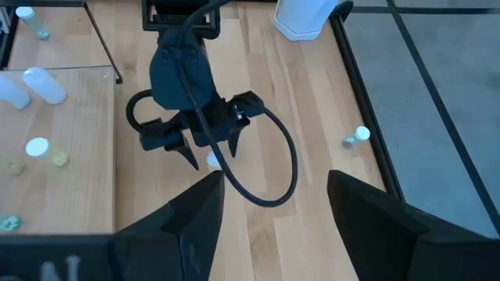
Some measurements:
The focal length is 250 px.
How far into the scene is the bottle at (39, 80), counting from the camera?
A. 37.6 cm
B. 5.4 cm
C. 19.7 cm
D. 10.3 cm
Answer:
A. 37.6 cm
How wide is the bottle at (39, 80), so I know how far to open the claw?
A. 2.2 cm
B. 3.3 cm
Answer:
B. 3.3 cm
